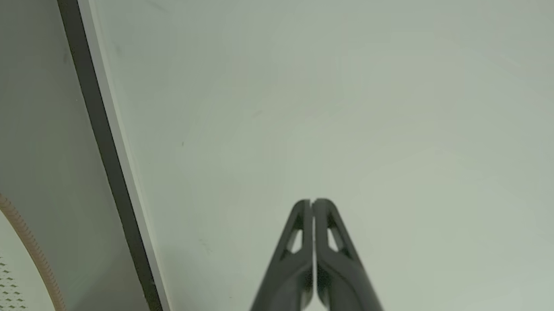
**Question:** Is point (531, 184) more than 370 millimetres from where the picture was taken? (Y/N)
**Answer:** Y

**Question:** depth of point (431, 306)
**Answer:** around 880 millimetres

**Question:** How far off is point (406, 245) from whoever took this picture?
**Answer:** around 809 millimetres

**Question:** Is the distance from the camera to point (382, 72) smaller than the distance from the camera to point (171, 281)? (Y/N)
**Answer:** Y

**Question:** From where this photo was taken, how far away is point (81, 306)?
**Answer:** around 714 millimetres

